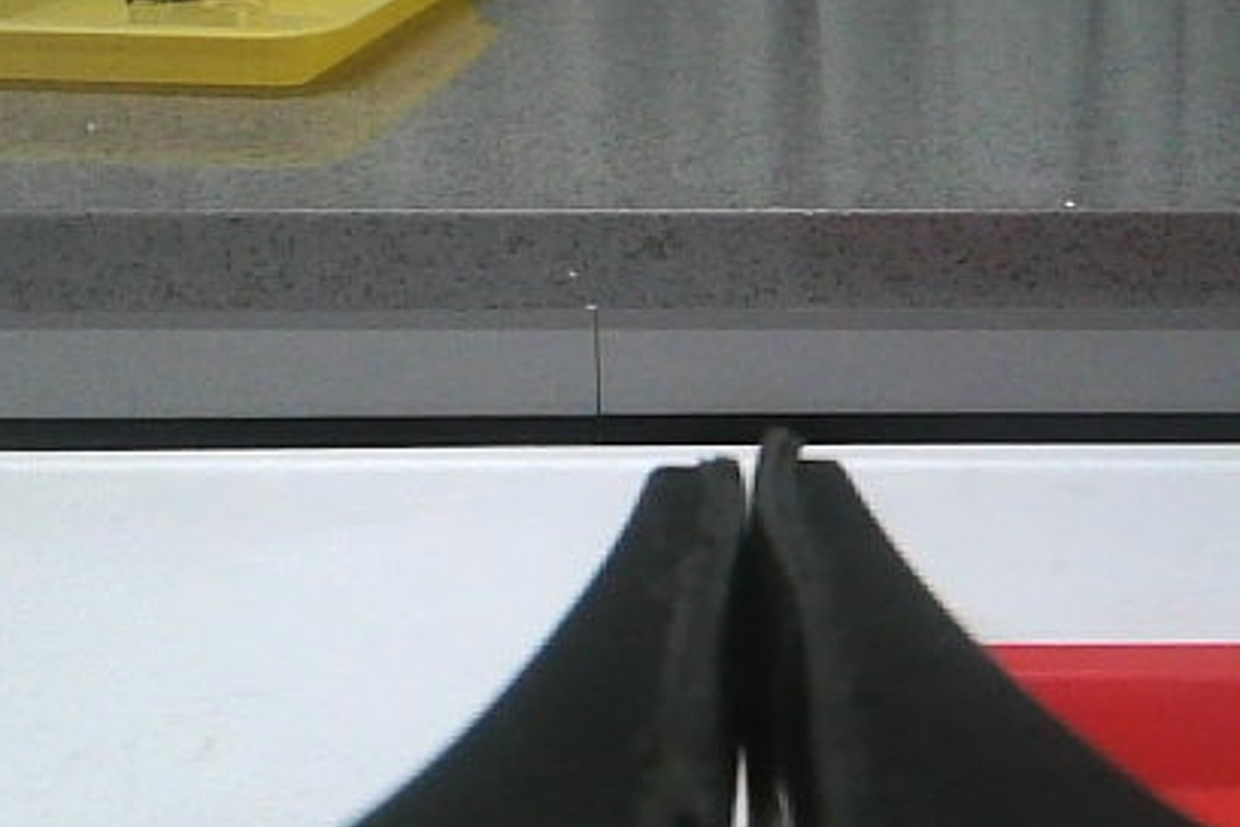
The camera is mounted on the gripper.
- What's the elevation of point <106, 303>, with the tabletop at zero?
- 2.3 inches.
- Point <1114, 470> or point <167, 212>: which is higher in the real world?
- Point <167, 212>.
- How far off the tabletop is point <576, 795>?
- 8.8 inches.
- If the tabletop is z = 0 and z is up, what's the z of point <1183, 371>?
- 1.1 inches.
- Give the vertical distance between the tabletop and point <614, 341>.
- 1.6 inches.
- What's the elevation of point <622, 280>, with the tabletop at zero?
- 2.7 inches.
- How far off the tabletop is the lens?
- 10.8 inches.
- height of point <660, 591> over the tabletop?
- 8.6 inches.
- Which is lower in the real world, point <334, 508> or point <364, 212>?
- Point <334, 508>.
